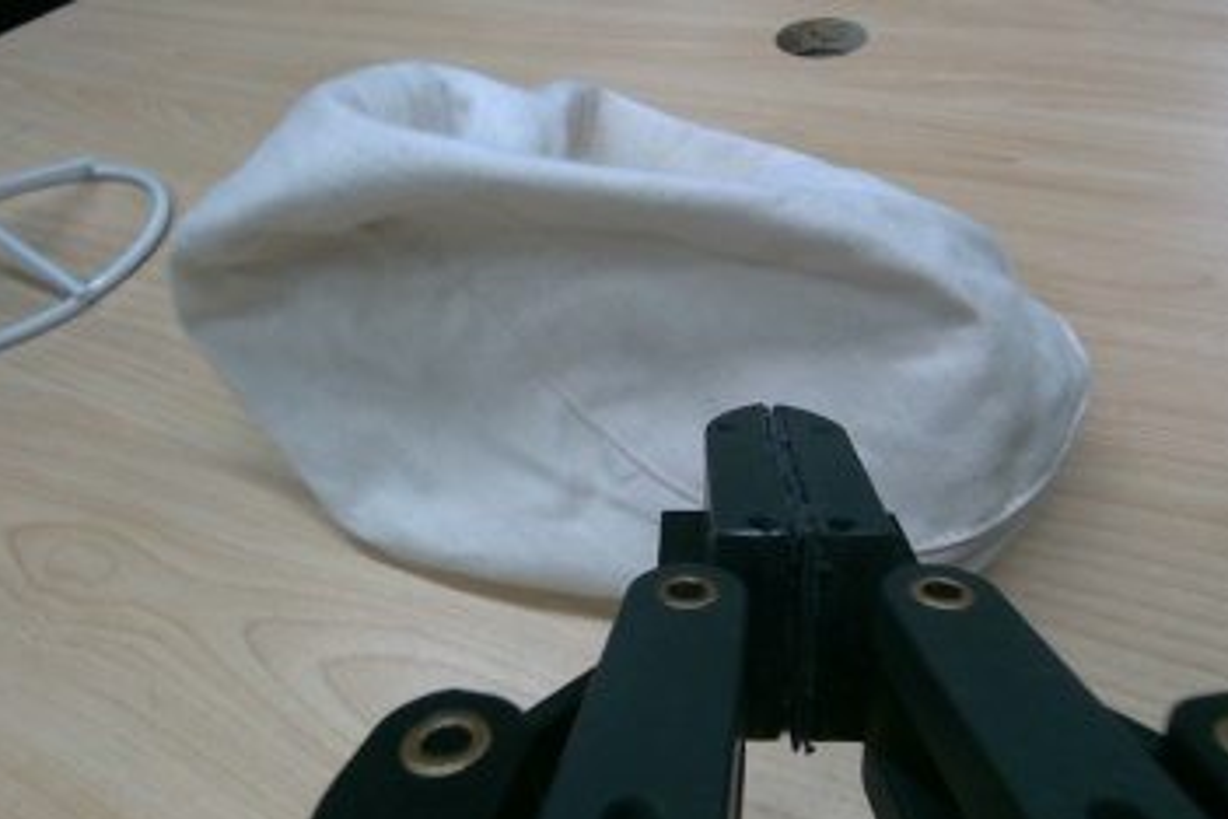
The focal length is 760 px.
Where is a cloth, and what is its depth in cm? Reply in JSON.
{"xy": [509, 274], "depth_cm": 18.8}
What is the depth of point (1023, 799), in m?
0.047
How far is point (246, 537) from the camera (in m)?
0.226
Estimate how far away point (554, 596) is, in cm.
20.4
